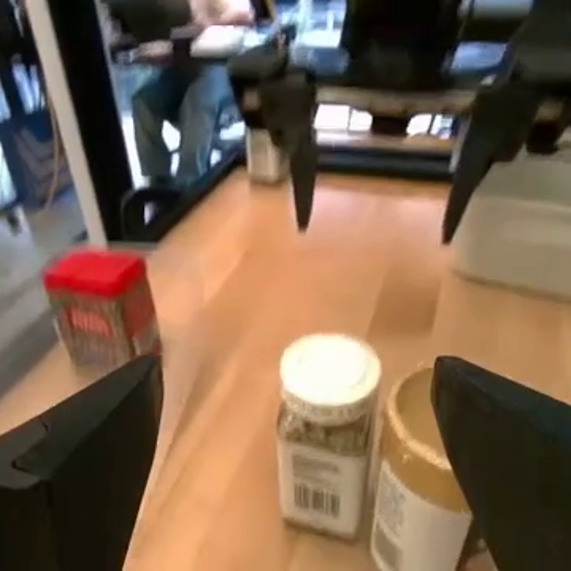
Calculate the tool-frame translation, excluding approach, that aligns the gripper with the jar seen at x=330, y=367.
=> 0.031 m to the right, 0.055 m down.
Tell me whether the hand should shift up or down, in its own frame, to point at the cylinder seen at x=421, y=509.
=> Down.
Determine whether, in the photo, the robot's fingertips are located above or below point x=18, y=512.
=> Above.
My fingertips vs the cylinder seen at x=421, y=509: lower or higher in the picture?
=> Higher.
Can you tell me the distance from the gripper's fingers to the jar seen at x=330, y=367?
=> 0.124 m.
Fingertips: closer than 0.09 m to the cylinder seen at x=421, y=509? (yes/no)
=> No.
